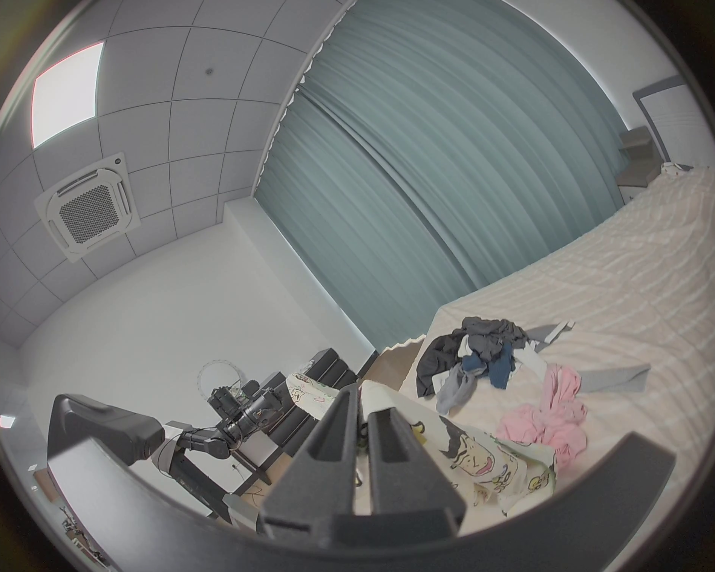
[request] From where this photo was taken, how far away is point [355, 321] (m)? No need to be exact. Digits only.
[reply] 2.6
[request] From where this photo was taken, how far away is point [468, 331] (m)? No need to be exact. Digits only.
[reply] 0.7
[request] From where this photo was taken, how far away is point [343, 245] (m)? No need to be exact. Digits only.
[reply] 2.0
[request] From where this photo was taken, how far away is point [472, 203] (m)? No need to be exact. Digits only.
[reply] 1.2
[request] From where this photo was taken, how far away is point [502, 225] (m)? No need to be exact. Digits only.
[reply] 1.1
